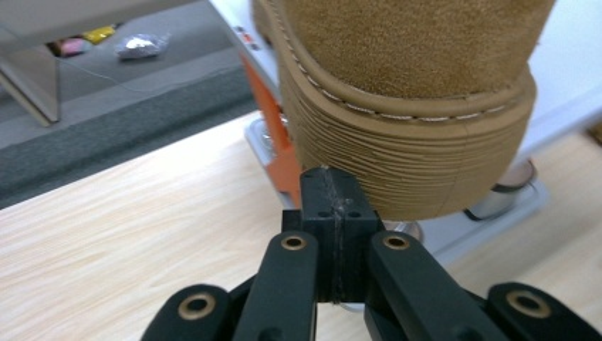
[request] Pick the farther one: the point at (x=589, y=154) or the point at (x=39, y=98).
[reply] The point at (x=39, y=98)
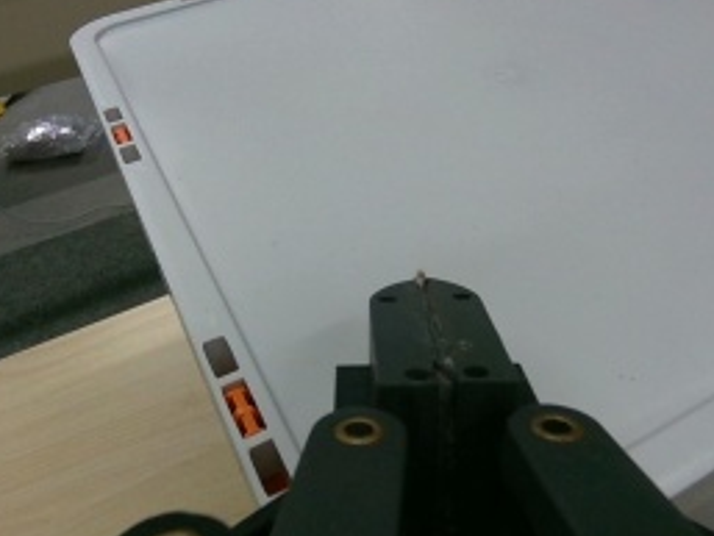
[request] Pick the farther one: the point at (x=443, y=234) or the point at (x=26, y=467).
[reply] The point at (x=26, y=467)
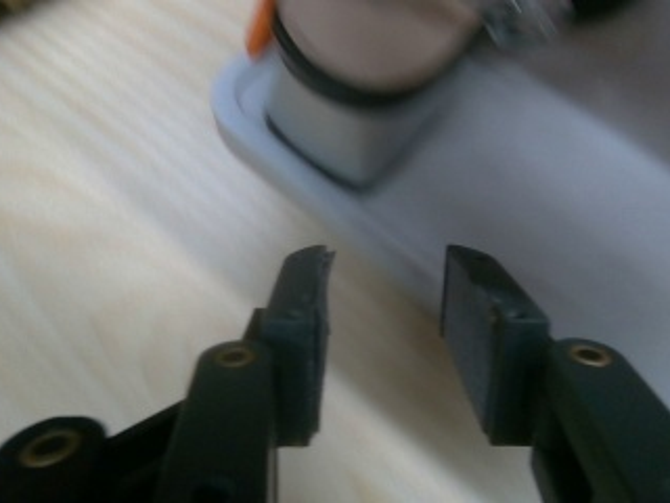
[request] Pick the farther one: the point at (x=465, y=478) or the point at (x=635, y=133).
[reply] The point at (x=635, y=133)
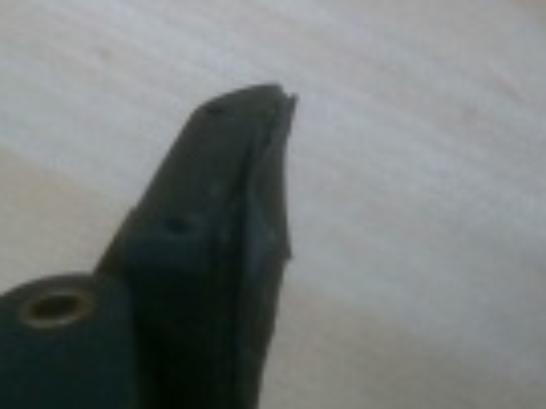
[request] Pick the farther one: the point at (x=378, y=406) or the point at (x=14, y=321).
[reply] The point at (x=378, y=406)
